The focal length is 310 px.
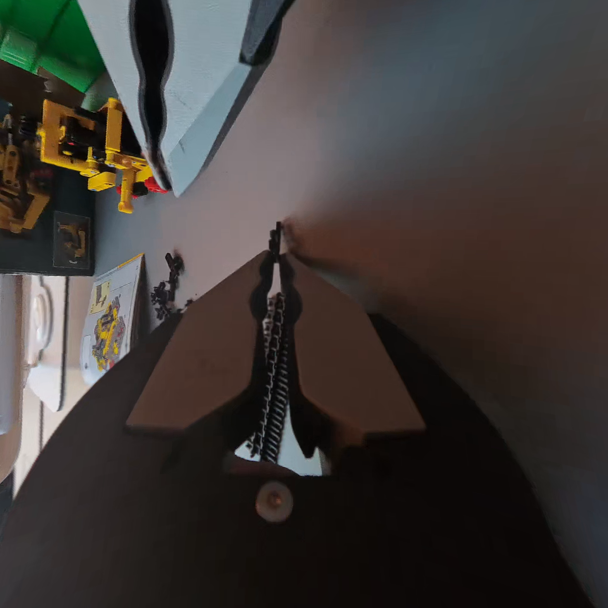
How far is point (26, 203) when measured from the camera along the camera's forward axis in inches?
9.74

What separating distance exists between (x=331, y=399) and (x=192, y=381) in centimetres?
3.3

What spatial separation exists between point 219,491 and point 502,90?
0.438ft

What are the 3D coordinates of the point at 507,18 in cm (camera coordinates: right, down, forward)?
(6.3, -9.0, 9.8)

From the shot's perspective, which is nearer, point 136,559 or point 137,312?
point 136,559

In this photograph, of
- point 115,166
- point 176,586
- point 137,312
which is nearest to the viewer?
point 176,586

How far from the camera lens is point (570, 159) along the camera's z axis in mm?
92

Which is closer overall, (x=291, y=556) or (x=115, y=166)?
(x=291, y=556)

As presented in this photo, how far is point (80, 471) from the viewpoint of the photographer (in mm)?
56

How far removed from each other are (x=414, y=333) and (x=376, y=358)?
41 millimetres

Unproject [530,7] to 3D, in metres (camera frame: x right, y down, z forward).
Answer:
(0.068, -0.090, 0.095)

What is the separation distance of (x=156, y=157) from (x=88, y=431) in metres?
0.097

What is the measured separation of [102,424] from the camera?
6.3 centimetres

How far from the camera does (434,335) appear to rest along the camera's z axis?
115 millimetres

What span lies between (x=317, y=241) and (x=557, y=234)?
82 millimetres

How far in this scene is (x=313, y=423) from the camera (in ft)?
0.239

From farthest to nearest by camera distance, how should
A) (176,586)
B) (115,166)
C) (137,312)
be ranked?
(137,312) → (115,166) → (176,586)

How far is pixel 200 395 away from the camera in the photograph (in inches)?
2.78

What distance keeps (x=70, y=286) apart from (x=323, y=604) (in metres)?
0.423

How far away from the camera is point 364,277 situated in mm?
130

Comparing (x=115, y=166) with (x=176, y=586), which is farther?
(x=115, y=166)

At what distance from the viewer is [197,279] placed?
198 millimetres

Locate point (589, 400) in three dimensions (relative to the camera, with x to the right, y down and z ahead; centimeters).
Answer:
(7.6, 2.5, 9.3)
